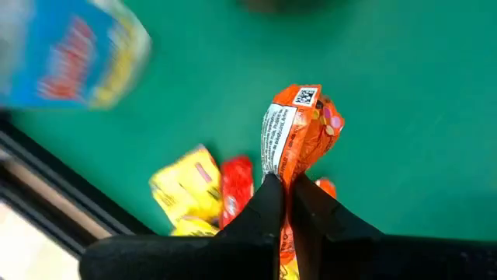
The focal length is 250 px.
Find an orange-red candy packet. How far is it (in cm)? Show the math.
Location: (303, 123)
Opposite edges: (262, 166), (325, 97)
Size in pixels = √((325 − 262)² + (166 − 97)²) = 93 px
Real size ≈ 4.0 cm
Depth = focal length × real size / size in pixels = 250 × 4.0 / 93 = 10.8 cm
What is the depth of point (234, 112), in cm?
24.6
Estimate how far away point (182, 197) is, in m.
0.256
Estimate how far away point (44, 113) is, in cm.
27.4
